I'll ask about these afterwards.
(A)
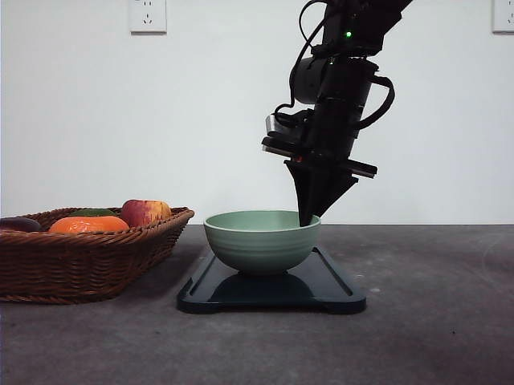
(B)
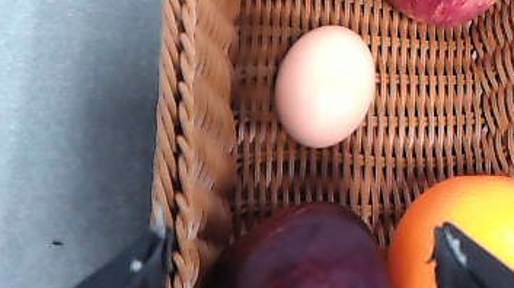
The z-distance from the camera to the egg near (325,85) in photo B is 28.4 cm.
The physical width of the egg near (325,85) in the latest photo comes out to 4.4 cm.
